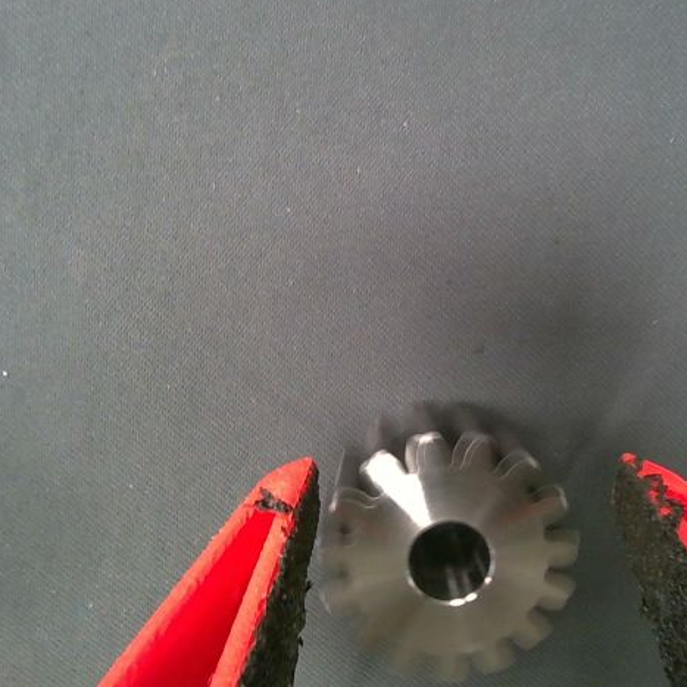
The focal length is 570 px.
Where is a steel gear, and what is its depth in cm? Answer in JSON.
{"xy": [445, 550], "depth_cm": 11.7}
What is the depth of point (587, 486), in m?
0.151
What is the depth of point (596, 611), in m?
0.155
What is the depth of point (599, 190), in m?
0.143
